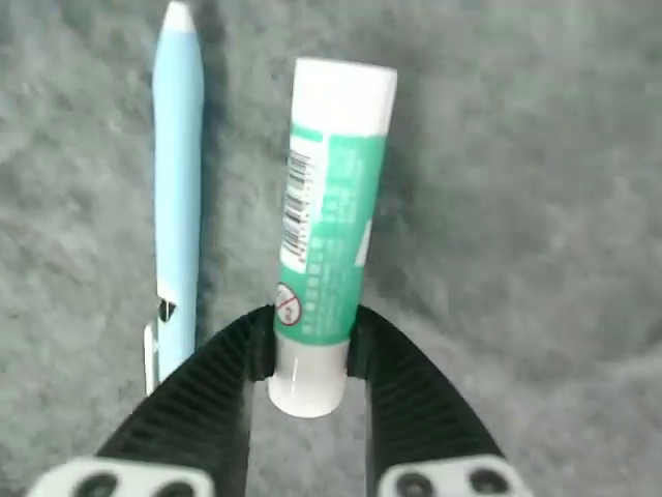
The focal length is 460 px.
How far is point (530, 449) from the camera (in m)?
0.165
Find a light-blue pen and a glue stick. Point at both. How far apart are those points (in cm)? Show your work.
Light-blue pen: at (176, 176), depth ≈ 11.4 cm
Glue stick: at (325, 224), depth ≈ 10.0 cm
Gap in the image plane ≈ 3.9 cm
Depth gap = 11.4 - 10.0 = 1.4 cm
Straight-line distance = √(gap in the image plane² + depth gap²) = √(3.9² + 1.4²) = 4.1 cm
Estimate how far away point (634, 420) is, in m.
0.159
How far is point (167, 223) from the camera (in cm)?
12.0
